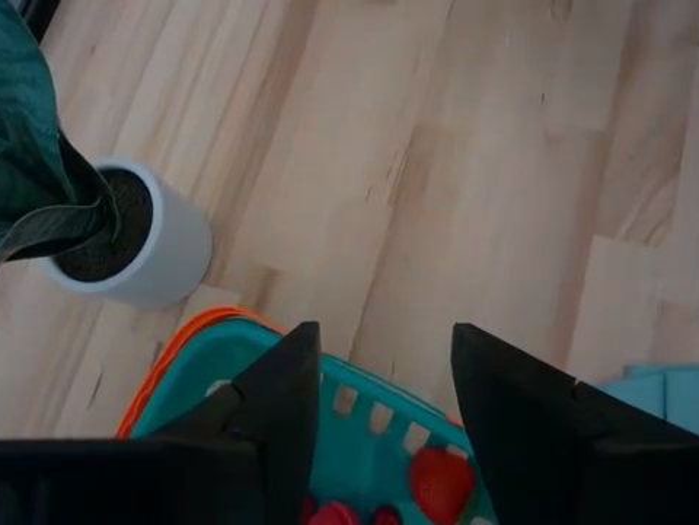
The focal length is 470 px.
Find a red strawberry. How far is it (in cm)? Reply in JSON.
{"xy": [439, 468], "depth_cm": 27.8}
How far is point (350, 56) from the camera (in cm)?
39.4
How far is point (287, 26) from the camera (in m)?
0.414
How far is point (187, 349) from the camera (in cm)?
26.1
